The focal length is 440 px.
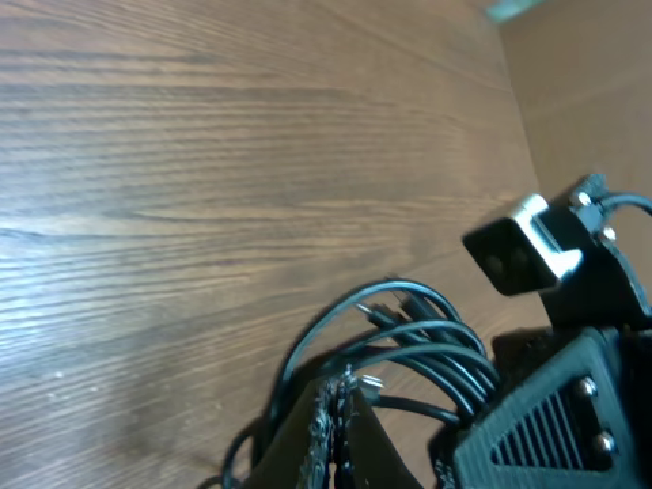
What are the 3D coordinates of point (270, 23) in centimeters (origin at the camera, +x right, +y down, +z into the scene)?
(-5.0, -20.3, 40.6)

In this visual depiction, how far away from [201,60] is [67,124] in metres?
0.120

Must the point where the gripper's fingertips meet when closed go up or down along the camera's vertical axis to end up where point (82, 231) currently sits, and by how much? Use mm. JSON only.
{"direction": "up", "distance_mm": 41}

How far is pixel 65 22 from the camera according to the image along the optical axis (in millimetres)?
271

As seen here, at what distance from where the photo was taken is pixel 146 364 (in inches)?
10.32

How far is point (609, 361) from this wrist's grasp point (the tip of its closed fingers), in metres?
0.138

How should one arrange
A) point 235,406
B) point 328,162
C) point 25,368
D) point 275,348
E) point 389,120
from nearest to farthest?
1. point 25,368
2. point 235,406
3. point 275,348
4. point 328,162
5. point 389,120

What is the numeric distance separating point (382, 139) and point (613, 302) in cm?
34.6

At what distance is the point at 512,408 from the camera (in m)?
0.162

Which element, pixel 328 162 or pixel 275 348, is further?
pixel 328 162

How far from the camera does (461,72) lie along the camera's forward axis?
2.349 feet

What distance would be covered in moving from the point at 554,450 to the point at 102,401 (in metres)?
0.223

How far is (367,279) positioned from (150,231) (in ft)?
0.705

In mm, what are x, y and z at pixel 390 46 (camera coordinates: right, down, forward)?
(83, -253, 561)

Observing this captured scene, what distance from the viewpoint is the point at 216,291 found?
307mm

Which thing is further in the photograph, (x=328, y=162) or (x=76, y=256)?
(x=328, y=162)

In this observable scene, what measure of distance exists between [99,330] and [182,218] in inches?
3.51

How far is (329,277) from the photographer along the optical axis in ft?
1.283

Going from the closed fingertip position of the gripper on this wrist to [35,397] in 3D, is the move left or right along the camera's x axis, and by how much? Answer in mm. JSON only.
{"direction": "left", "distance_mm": 146}

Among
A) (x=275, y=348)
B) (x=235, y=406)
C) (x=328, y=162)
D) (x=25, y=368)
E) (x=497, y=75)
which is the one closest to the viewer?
(x=25, y=368)

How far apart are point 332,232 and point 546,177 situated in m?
0.674

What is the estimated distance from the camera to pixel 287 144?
1.271 ft

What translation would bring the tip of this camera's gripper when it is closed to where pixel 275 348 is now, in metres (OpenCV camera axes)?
(-0.040, 0.044, 0.237)

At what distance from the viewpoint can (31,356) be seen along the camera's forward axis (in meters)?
0.223

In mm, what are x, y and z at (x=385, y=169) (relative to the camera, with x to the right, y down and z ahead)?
(66, -84, 492)

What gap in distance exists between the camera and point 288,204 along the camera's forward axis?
37.4 cm

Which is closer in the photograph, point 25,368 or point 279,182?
point 25,368
